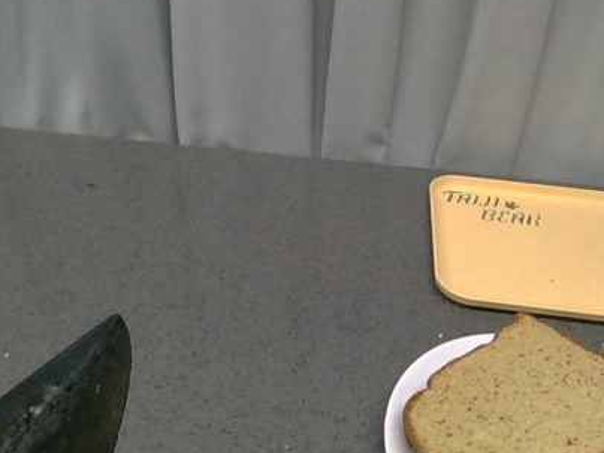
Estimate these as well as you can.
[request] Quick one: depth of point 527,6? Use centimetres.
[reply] Approximately 62.0 centimetres.
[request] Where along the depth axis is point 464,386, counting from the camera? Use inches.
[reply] The camera is 14.7 inches from point 464,386.
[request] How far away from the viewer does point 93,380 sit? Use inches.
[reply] 3.3 inches or so.
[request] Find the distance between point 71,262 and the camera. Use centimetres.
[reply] 56.5 centimetres or so.
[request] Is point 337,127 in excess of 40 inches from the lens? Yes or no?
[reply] no
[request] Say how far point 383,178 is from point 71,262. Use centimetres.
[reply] I'd say 36.5 centimetres.
